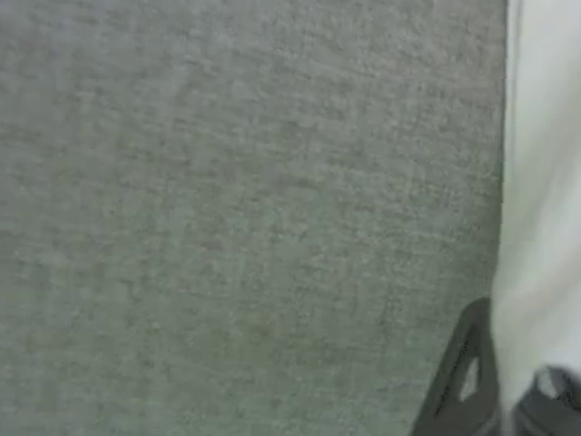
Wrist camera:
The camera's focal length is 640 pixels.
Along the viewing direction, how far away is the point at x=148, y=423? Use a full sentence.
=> In camera coordinates, the point at x=148, y=423 has a depth of 116 mm.
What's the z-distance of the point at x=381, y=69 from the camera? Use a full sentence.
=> Looking through the camera, the point at x=381, y=69 is about 110 mm away.
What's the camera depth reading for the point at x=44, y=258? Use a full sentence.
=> The estimated depth of the point at x=44, y=258 from the camera is 111 mm.
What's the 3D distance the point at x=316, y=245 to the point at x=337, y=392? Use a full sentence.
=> The actual distance between the point at x=316, y=245 and the point at x=337, y=392 is close to 28 mm.
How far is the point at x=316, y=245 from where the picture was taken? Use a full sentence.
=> The point at x=316, y=245 lies at roughly 113 mm from the camera.
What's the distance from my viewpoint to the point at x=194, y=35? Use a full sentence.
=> The image puts the point at x=194, y=35 at a depth of 108 mm.
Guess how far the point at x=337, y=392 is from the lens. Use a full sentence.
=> From the lens, the point at x=337, y=392 is about 116 mm away.
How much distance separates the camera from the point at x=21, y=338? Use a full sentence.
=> The image puts the point at x=21, y=338 at a depth of 113 mm.
